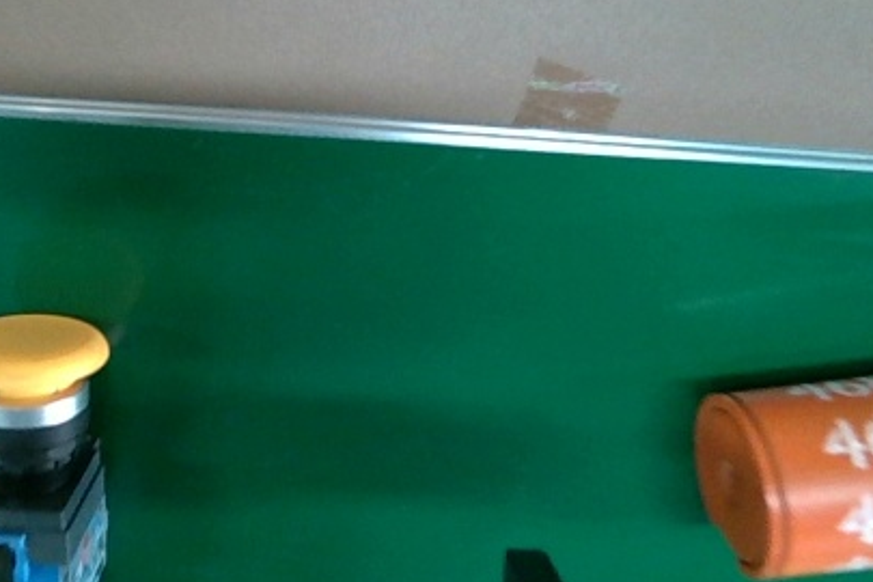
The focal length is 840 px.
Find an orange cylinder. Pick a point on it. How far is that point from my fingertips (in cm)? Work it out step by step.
Where the fingertips would meet: at (267, 570), depth ≈ 16.4 cm
Orange cylinder: at (856, 470), depth ≈ 19.1 cm
Ahead = object depth − fingertip depth = 19.1 − 16.4 = 2.7 cm
Right of the fingertips ≈ 13.5 cm
Down from the fingertips ≈ -1.2 cm
Straight-line distance = √(ahead² + right² + down²) = √(2.7² + 13.5² + (-1.2)²) = 13.8 cm
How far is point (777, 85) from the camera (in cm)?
25.9
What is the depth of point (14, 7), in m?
0.259
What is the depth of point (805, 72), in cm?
25.8
